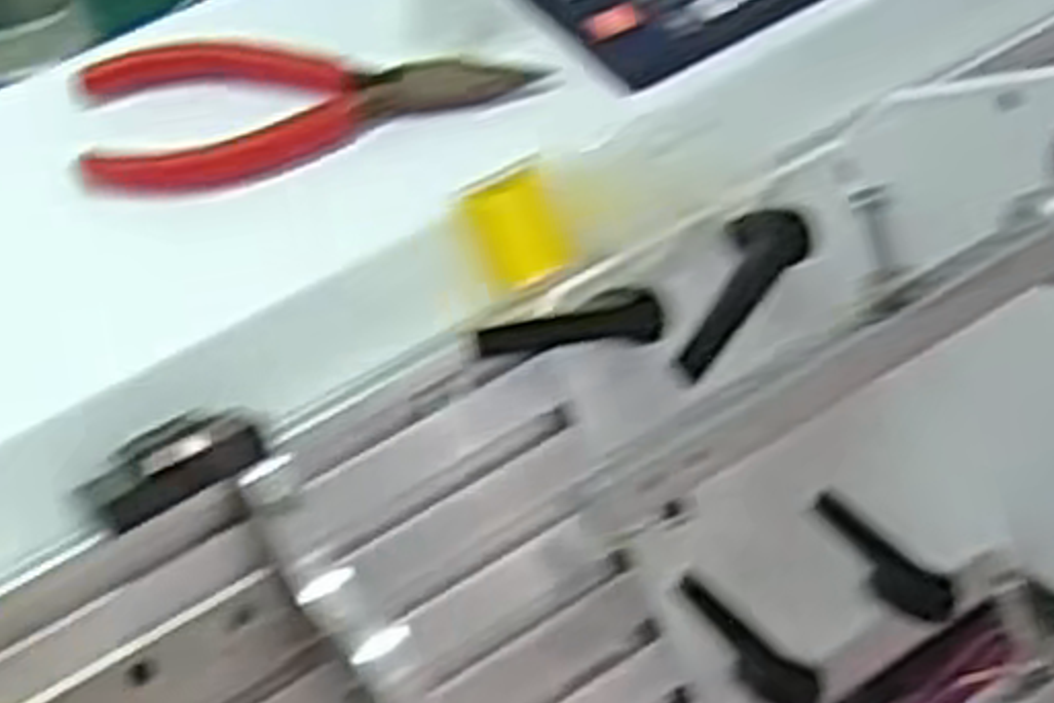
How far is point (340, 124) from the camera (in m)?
0.412
